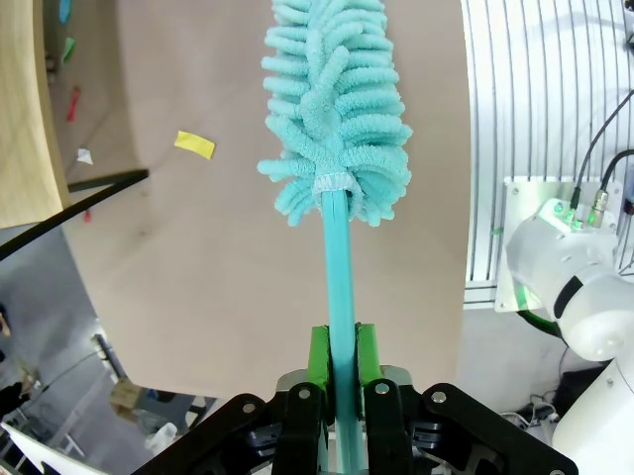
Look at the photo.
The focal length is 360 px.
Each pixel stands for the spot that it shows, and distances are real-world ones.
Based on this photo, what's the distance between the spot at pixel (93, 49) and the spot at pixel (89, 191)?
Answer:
0.21 metres
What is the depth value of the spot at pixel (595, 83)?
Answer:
0.41 metres
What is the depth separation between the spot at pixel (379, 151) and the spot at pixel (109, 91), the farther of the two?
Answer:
0.26 metres
